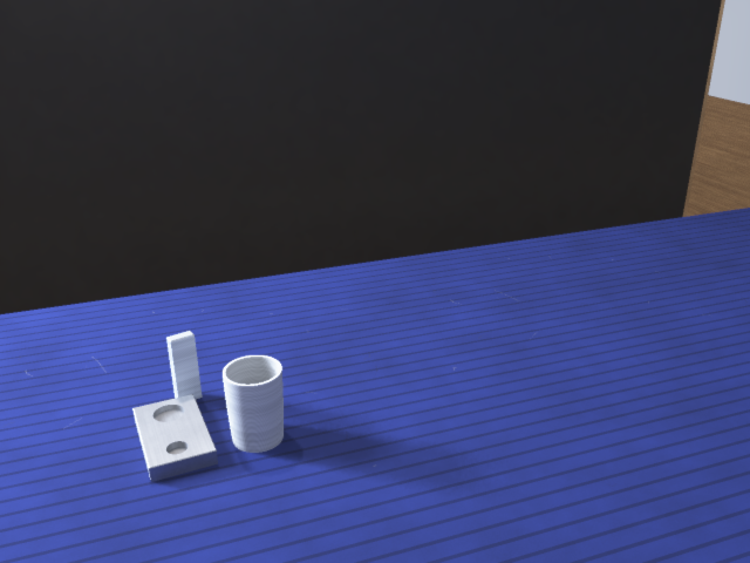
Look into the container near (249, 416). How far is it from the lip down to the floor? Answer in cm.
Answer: about 4.8cm
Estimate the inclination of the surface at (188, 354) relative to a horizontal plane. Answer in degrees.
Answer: about 90 deg
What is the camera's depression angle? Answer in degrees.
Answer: about 24 deg
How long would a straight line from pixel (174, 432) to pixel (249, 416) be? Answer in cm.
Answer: about 5.5cm
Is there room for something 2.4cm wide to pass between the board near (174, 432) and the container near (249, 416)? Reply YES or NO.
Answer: NO
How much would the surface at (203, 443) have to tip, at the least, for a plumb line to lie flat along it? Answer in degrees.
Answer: about 90 deg
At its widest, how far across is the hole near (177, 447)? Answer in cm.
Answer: about 1.3cm
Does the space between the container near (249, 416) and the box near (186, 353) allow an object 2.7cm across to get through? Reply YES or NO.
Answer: YES
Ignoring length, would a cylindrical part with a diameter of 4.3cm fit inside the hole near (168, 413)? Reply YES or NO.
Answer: NO
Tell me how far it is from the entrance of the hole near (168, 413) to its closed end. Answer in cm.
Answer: about 0.4cm
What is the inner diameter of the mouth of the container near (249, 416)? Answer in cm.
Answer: about 3.4cm
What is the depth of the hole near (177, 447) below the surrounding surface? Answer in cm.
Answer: about 0.5cm
